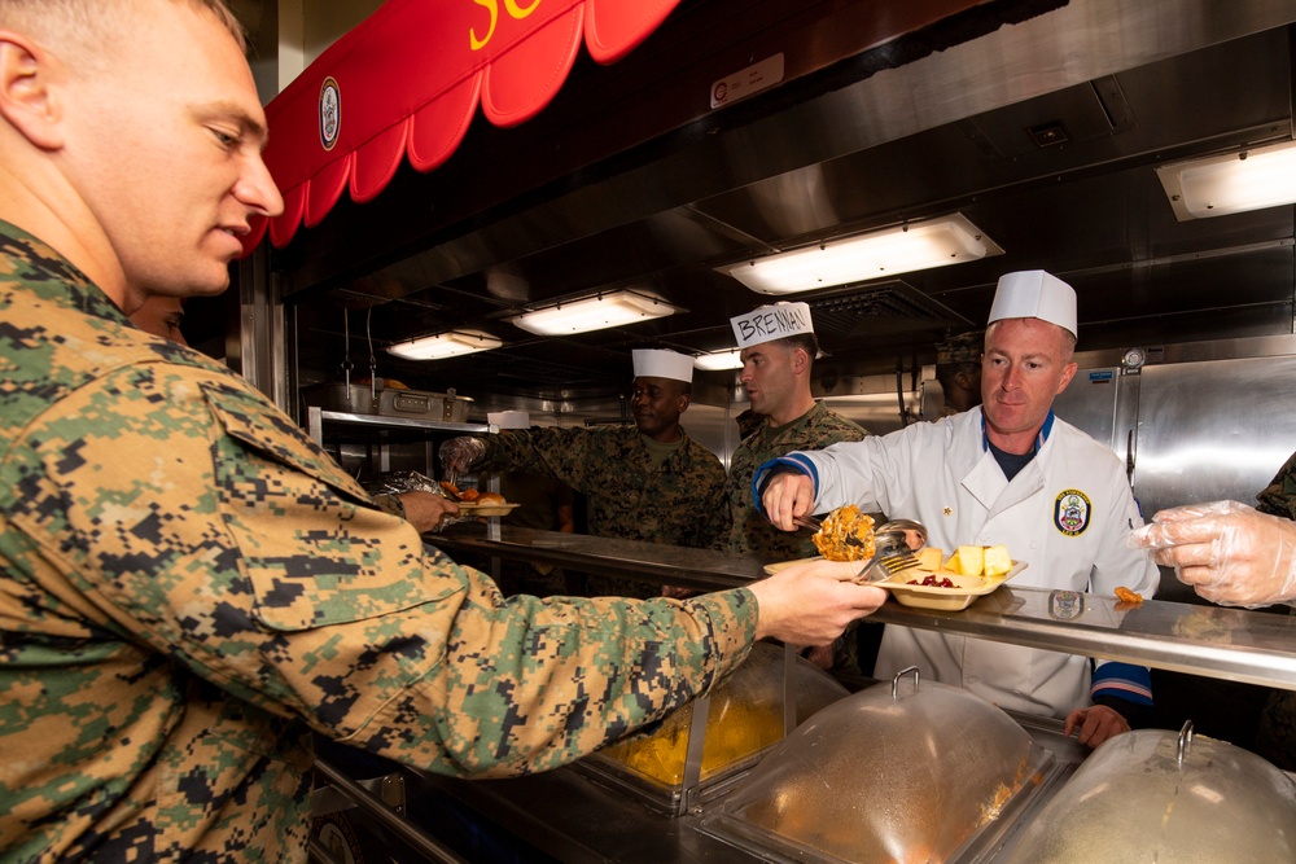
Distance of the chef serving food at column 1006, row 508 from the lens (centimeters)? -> 164.4 centimeters
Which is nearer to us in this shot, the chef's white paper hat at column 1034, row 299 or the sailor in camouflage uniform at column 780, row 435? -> The chef's white paper hat
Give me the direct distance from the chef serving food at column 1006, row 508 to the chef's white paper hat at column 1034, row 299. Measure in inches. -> 16.7 inches
